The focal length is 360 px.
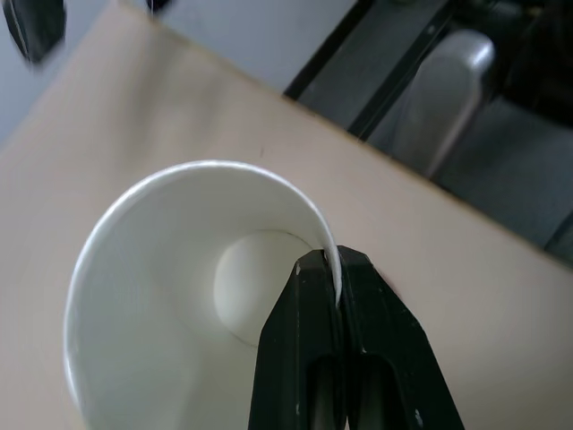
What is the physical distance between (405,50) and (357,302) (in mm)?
988

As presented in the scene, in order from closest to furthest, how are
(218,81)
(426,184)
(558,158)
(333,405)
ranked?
(333,405) → (426,184) → (218,81) → (558,158)

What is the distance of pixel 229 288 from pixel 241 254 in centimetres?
1.5

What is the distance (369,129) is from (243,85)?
64.2cm

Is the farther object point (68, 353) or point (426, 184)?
point (426, 184)

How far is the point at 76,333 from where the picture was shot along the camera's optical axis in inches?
2.94

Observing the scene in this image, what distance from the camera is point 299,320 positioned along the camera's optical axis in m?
0.065

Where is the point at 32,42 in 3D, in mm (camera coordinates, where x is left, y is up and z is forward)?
(118, 81, 161)

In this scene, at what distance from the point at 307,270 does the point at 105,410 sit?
5.3cm

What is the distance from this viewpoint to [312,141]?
0.927 feet

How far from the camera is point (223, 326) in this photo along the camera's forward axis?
0.461 ft

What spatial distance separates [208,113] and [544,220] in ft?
2.806

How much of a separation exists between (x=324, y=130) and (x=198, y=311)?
7.48 inches

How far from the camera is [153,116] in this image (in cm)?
35.7

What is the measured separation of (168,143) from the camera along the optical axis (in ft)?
1.124

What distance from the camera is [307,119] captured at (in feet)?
0.947

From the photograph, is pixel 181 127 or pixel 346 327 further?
pixel 181 127

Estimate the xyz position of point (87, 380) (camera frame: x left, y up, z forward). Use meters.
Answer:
(0.042, -0.035, 0.073)

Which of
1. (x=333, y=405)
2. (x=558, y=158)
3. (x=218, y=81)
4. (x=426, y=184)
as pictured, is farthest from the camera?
(x=558, y=158)

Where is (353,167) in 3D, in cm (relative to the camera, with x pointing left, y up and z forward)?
(-4.9, 3.7, 26.4)

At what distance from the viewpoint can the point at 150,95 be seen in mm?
363

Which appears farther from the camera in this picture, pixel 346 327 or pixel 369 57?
pixel 369 57

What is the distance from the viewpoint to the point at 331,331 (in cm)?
6.4
